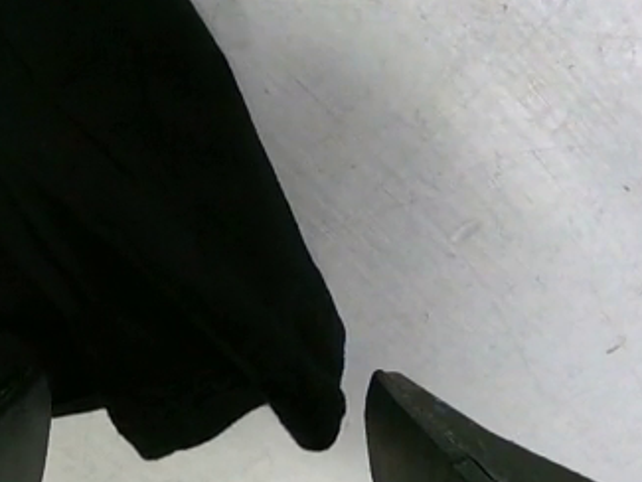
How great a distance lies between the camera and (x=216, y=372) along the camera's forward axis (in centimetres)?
15.5

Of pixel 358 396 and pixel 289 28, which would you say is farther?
pixel 358 396

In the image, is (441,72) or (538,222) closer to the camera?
(441,72)

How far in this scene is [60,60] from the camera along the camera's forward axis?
0.401 feet

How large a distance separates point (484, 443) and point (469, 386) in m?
0.099

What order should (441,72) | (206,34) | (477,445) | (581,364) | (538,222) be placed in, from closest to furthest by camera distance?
1. (477,445)
2. (206,34)
3. (441,72)
4. (538,222)
5. (581,364)

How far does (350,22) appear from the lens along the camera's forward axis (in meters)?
0.154

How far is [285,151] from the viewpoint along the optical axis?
163 mm

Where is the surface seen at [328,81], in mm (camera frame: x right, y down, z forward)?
(1, -32, 158)

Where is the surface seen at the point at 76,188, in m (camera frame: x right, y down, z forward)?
(-0.042, -0.009, 0.130)

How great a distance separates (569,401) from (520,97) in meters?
0.084

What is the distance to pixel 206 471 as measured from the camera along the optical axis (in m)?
0.198

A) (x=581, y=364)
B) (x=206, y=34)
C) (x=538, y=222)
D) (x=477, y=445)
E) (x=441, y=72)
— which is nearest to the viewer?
(x=477, y=445)

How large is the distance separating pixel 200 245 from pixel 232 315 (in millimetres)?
15

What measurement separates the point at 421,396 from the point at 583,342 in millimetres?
90

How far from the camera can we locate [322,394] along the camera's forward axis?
6.10 inches

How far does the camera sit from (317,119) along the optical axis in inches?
6.34

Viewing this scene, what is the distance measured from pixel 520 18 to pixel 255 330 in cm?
8.0

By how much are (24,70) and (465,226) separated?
101 mm

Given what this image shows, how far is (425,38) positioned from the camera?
15.8cm

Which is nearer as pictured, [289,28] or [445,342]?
[289,28]

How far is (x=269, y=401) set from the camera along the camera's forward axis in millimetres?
156

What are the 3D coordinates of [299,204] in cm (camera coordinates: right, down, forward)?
(-0.5, -0.8, 16.9)
